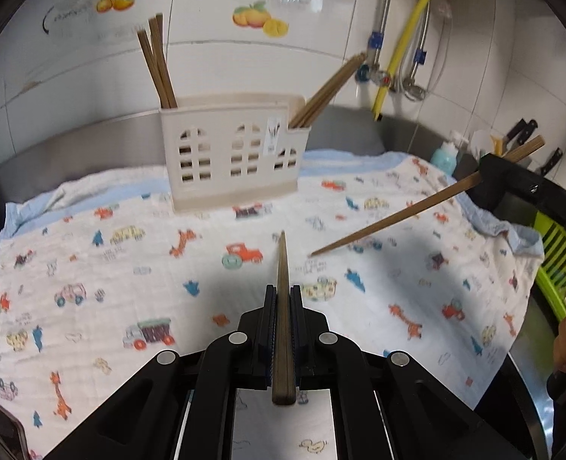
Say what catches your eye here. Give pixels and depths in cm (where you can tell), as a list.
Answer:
- cream utensil holder [233,155]: 26.8 cm
- green rack [557,254]
- cartoon-print cloth [92,291]: 18.4 cm

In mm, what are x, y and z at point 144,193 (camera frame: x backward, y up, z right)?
(-311, 57, -214)

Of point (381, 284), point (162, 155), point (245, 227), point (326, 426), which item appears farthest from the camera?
point (162, 155)

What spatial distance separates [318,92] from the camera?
0.755ft

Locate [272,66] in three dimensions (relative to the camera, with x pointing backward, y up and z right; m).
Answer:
(-0.338, 0.288, -0.019)

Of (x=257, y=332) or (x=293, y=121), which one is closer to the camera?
(x=257, y=332)

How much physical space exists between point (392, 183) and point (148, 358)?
498 millimetres

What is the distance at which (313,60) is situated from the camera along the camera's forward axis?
35.3 centimetres

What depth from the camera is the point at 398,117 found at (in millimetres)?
520

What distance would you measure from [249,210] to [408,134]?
0.532m

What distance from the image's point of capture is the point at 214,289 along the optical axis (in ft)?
0.726

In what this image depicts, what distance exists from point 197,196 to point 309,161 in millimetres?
251

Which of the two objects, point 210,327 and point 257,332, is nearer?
point 257,332

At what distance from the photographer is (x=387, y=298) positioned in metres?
0.240

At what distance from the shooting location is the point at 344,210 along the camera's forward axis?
0.349 meters

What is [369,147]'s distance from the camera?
0.535 meters

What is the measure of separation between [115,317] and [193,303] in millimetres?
86

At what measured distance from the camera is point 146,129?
296 millimetres
